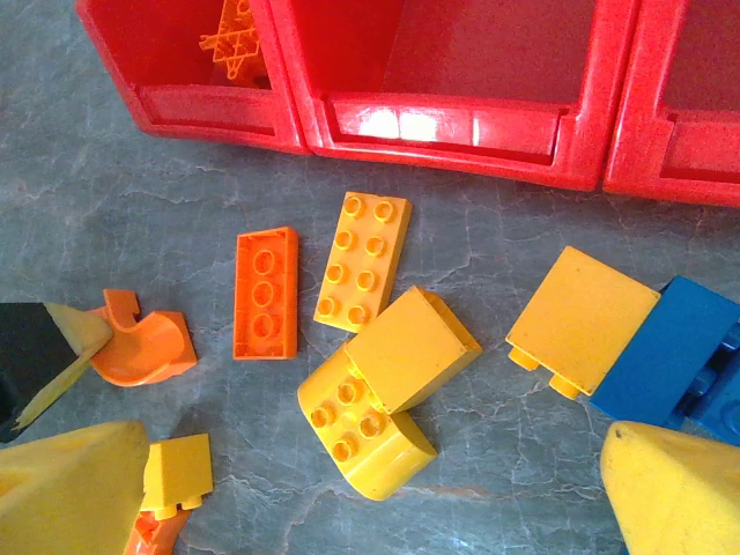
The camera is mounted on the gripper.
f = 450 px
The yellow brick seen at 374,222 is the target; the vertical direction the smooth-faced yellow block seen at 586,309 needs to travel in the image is up.
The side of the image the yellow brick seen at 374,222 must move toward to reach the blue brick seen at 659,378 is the right.
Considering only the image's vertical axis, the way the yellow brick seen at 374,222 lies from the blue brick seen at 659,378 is up.
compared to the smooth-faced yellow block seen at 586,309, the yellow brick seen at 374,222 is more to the left in this shot.
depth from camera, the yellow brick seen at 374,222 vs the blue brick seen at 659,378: farther
